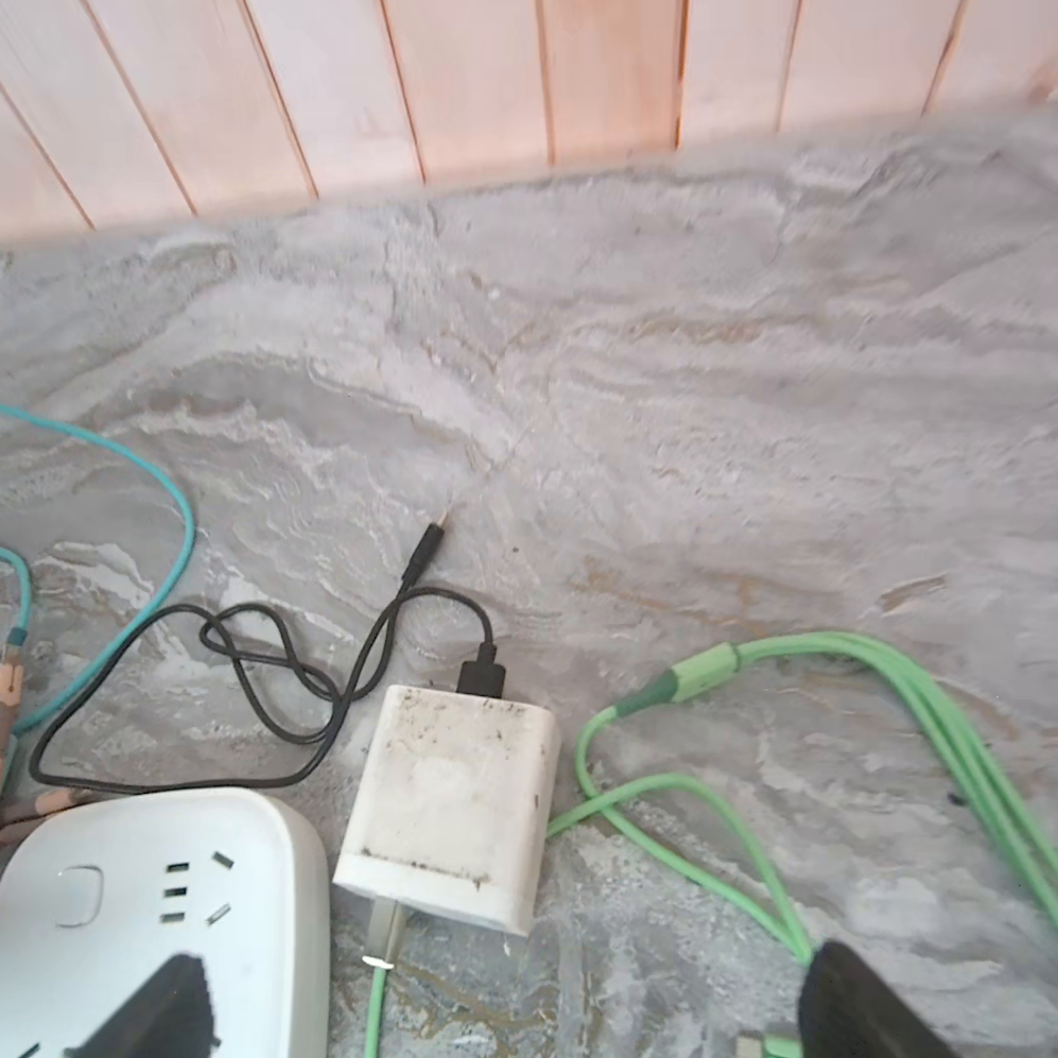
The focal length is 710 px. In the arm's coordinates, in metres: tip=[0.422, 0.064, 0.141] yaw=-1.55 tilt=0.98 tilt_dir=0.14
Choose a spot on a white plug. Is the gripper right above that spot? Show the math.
White plug: at (452, 807)
Spot straight below the gripper: (564, 993)
Gap right in the picture: about -0.026 m
Gap up in the picture: about 0.044 m
Picture right, in the arm's axes = (cos(yaw), sin(yaw)) = (cos(-1.55), sin(-1.55)) = (0.021, -1.000)
Picture up, in the arm's axes = (-sin(yaw), cos(yaw)) = (1.000, 0.021)
Move = gap right * picture right + gap up * picture up = -0.026 * (0.021, -1.000) + 0.044 * (1.000, 0.021) = (0.043, 0.027) m
Goal = tip + move = (0.422, 0.064) + (0.043, 0.027) = (0.465, 0.091) m
Length of the move = sqrt(0.043^2 + 0.027^2) = 0.051 m
Lined up (within 0.02 m)? 0.051 >= 0.02, so no
